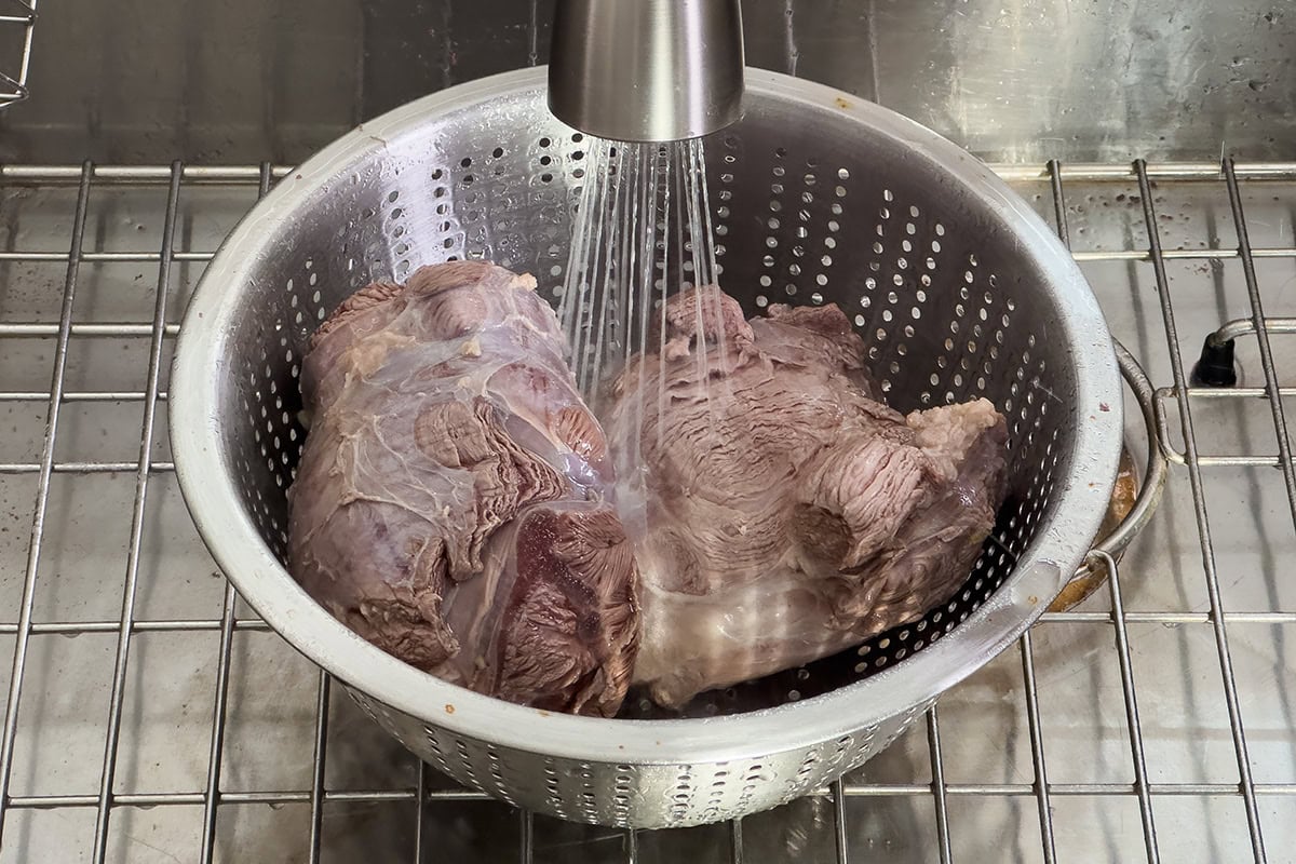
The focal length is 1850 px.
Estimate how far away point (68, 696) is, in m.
0.63
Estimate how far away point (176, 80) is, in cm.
72.1
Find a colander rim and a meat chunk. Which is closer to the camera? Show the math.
Colander rim: pixel (635, 734), depth ≈ 46.6 cm
Meat chunk: pixel (464, 491), depth ≈ 53.7 cm
Comparison: 46.6 < 53.7
Answer: colander rim
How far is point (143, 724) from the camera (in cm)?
62.6
